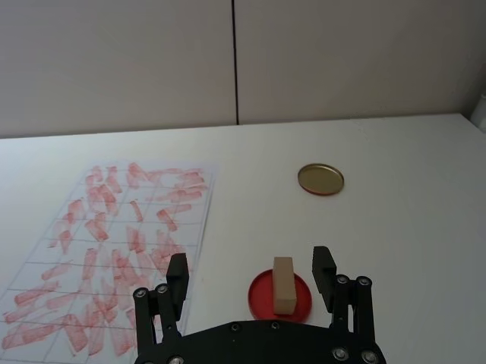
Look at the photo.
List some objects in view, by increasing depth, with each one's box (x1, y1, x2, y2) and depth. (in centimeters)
wooden block: [273, 257, 297, 315]; 27.0 cm
red round lid: [248, 269, 312, 322]; 31.1 cm
marked white paper sheet: [0, 161, 216, 364]; 37.5 cm
gold round lid: [298, 163, 344, 196]; 43.6 cm
white container: [470, 91, 486, 133]; 53.0 cm

